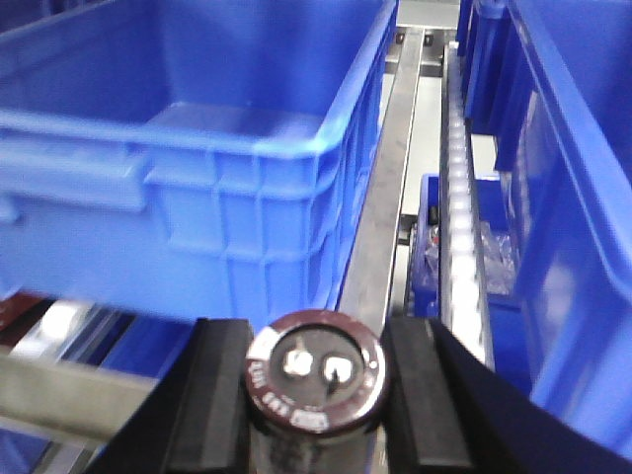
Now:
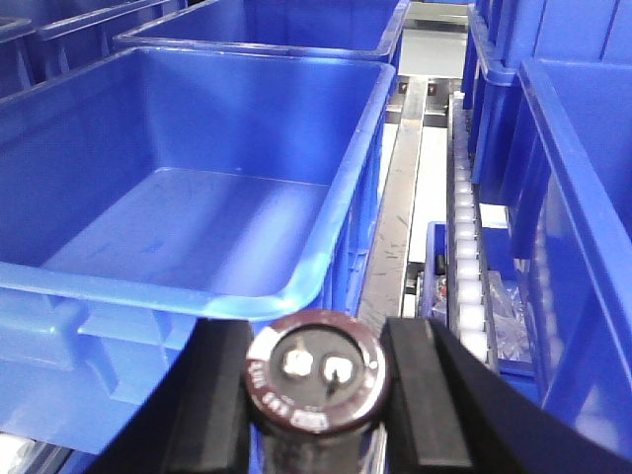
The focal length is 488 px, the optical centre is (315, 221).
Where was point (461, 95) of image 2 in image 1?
[456, 44]
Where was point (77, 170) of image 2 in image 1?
[104, 94]
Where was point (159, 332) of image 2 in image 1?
[213, 176]
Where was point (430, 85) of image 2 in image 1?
[426, 35]
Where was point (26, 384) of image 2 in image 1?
[92, 240]
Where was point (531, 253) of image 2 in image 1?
[514, 162]
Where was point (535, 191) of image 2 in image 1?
[519, 106]
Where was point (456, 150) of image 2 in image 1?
[451, 92]
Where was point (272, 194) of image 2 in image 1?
[280, 125]
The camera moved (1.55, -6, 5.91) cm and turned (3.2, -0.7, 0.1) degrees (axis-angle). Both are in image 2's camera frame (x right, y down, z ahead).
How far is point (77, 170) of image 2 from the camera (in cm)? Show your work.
In image 1: (104, 94)
Lens distortion: small
With the camera's turn undone = (104, 94) rotated by (-3.2, 0.7, -0.1) degrees = (113, 124)
Parallax in y = 124 - 170 = -46 px
Pixels from centre = 124 - 221 = -97 px
Depth = (focal length * move down - pixels from centre * move ahead) / parallax = (488 * (-6) - (-97) * 5.91) / (-46) = (-2928 - (-573.27)) / (-46) = -2354.73 / (-46) = 51.2 cm
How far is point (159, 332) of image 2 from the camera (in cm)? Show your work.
In image 1: (213, 176)
Lens distortion: small
With the camera's turn undone = (213, 176) rotated by (-3.2, 0.7, -0.1) degrees = (220, 204)
Parallax in y = 204 - 332 = -128 px
Pixels from centre = 204 - 221 = -17 px
Depth = (focal length * move down - pixels from centre * move ahead) / parallax = (488 * (-6) - (-17) * 5.91) / (-128) = (-2928 - (-100.47)) / (-128) = -2827.53 / (-128) = 22.1 cm
